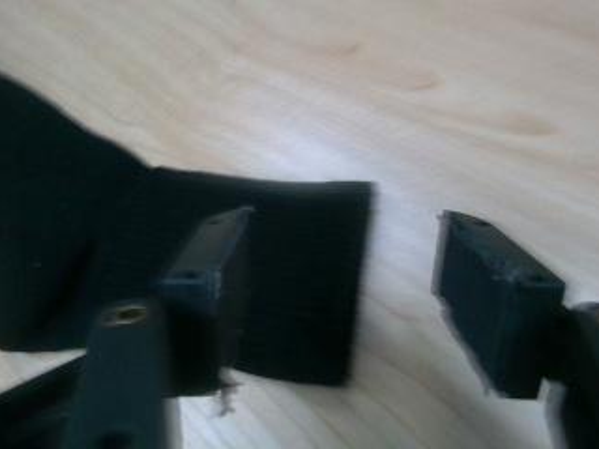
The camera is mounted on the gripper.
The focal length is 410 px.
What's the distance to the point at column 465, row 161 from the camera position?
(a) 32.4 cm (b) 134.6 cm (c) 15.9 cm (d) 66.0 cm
c
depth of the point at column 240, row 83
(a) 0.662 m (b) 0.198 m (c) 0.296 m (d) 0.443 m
b
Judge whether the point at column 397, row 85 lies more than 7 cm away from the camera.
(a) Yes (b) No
a
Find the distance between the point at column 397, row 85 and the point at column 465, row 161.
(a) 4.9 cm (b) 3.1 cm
a
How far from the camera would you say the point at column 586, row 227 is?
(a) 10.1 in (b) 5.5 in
b
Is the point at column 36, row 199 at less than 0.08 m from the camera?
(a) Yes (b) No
b
